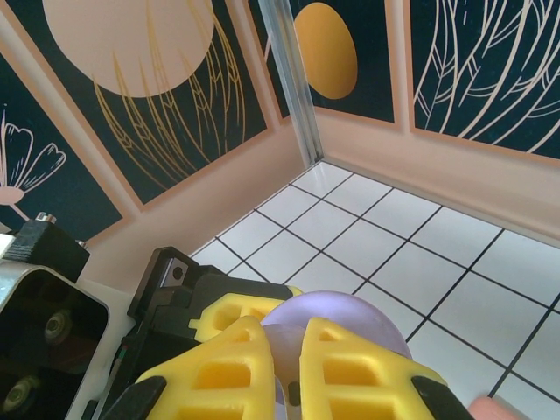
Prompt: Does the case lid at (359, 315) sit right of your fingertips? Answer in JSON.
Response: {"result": true}

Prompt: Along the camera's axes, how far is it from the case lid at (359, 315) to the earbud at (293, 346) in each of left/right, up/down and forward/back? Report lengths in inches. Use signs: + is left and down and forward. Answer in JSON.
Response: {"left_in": 0.7, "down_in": 0.2, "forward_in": -0.3}

